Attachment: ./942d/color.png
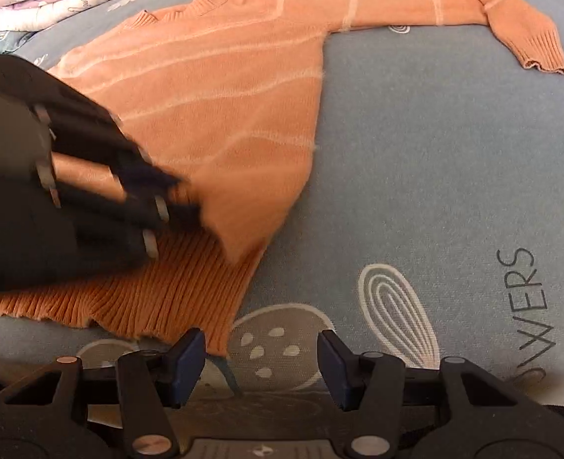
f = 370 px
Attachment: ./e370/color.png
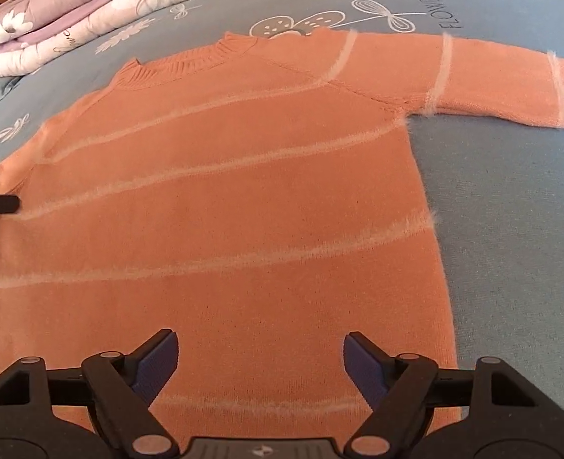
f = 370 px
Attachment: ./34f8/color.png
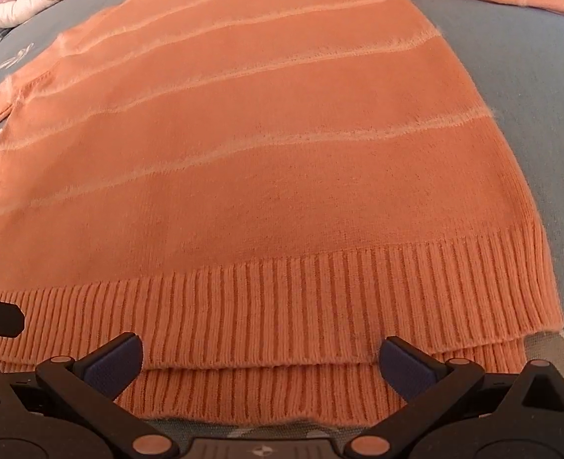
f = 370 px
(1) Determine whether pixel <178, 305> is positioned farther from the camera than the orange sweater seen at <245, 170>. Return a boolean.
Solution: False
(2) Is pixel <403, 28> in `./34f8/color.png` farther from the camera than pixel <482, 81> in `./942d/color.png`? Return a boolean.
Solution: False
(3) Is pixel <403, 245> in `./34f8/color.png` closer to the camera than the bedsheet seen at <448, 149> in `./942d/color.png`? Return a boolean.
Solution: True
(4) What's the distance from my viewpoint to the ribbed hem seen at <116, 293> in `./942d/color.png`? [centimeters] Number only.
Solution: 22.9
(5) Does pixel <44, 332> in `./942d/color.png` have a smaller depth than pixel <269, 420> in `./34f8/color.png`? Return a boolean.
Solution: False
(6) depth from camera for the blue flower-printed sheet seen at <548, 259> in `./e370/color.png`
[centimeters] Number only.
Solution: 18.4
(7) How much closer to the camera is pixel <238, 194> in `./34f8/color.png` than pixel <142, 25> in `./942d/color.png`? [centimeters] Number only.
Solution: 31.7
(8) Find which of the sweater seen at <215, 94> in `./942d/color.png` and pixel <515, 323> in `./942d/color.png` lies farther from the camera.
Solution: sweater seen at <215, 94> in `./942d/color.png`
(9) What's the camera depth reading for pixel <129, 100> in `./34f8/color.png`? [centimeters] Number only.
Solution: 28.7
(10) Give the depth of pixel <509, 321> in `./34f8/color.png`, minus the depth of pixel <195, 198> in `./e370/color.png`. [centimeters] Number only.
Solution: -13.3
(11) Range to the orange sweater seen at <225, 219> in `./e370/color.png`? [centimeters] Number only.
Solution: 25.5
